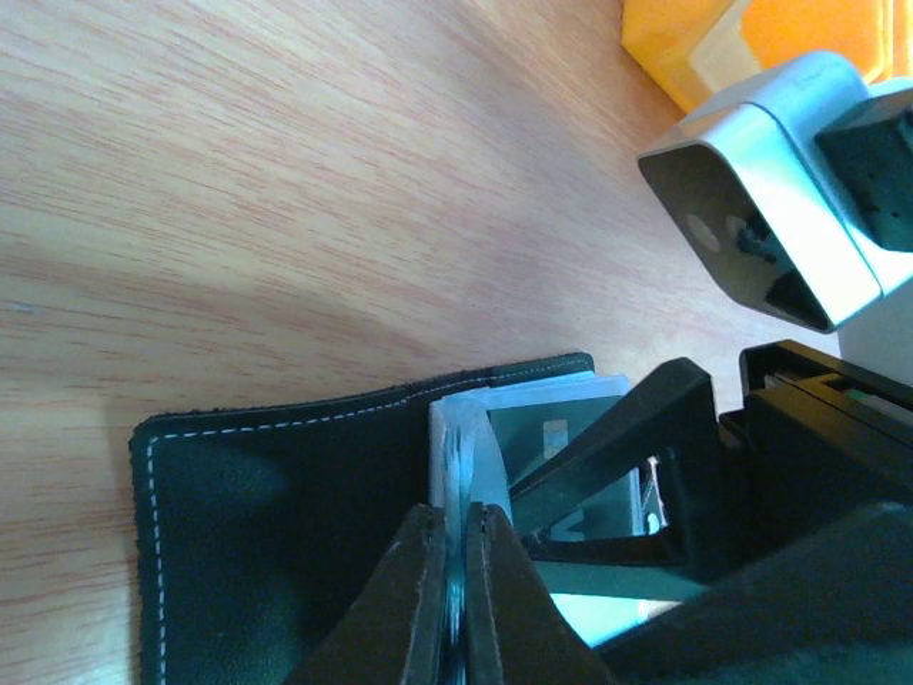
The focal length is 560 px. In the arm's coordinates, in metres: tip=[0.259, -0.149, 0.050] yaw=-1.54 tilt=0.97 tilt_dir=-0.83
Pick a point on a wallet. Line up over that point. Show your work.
Wallet: pixel (270, 530)
Where the gripper would land: (318, 505)
Gap right in the image ≈ -0.011 m
Gap up in the image ≈ -0.004 m
Image right, in the arm's axes = (cos(yaw), sin(yaw)) = (cos(-1.54), sin(-1.54)) = (0.031, -1.000)
Image up, in the arm's axes = (-sin(yaw), cos(yaw)) = (1.000, 0.031)
Move = gap right · image right + gap up · image up = -0.011 · (0.031, -1.000) + (-0.004) · (1.000, 0.031) = (-0.004, 0.011) m
Goal = tip + move = (0.259, -0.149) + (-0.004, 0.011) = (0.255, -0.138) m
Length of the move = √((-0.004)² + 0.011²) = 0.012 m
Lined up already (within 0.02 m)? 0.012 < 0.02, so yes
